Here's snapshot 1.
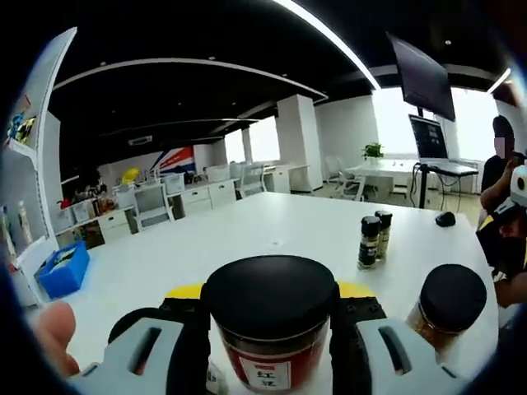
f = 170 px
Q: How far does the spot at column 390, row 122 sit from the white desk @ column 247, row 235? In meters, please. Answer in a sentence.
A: I'd say 4.68 metres.
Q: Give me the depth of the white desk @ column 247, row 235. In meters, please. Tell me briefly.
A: Depth: 0.56 metres.
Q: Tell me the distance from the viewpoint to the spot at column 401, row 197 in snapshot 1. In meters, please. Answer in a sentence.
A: Its depth is about 2.79 metres.
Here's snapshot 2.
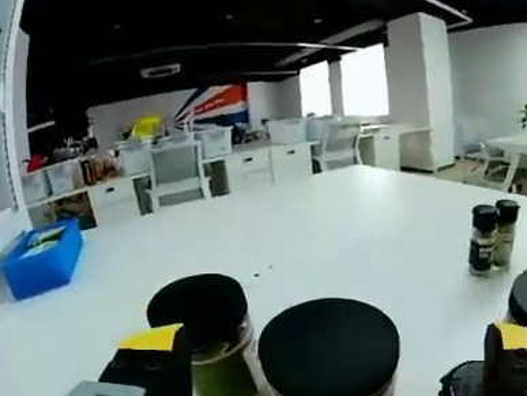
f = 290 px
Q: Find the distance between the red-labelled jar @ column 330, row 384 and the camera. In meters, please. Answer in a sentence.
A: It's roughly 0.12 metres from the lens.
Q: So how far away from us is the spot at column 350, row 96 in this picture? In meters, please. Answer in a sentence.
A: It's about 5.42 metres away.
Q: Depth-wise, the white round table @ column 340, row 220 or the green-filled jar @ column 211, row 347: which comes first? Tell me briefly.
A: The green-filled jar.
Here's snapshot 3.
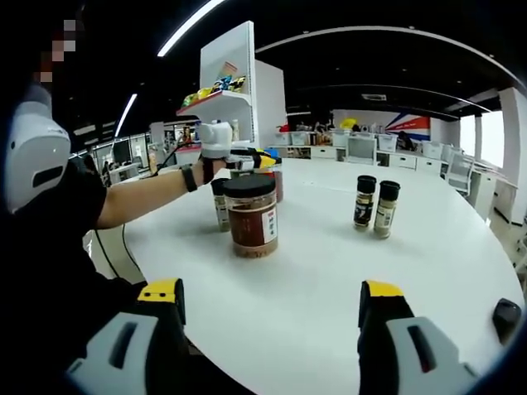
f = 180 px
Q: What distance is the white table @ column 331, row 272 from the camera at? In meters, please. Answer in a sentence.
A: It's 0.23 metres away.
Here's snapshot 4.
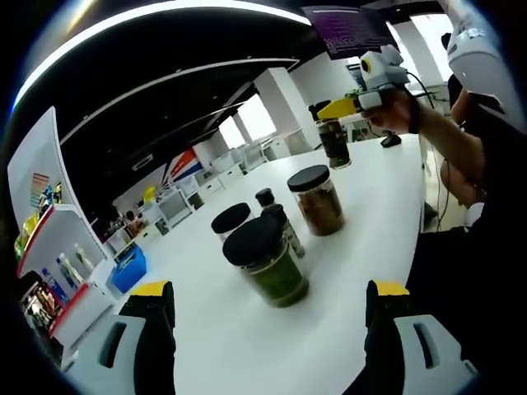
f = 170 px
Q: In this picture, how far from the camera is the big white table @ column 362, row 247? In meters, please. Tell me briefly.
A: About 0.26 metres from the camera.
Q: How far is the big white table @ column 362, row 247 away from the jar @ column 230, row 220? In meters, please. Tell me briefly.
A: ~0.24 metres
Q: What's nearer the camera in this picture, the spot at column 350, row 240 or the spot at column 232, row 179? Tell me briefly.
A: Closer: the spot at column 350, row 240
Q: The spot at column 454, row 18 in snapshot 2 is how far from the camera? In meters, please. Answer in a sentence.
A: It's about 3.29 metres away.
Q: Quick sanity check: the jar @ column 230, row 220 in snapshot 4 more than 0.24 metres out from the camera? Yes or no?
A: yes
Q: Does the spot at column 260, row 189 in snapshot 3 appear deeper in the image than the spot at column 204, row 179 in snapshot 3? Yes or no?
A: no
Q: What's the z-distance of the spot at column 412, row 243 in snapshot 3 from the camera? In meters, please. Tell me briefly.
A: Roughly 0.24 metres.
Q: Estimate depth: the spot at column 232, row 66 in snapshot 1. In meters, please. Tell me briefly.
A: Looks like 2.22 metres.
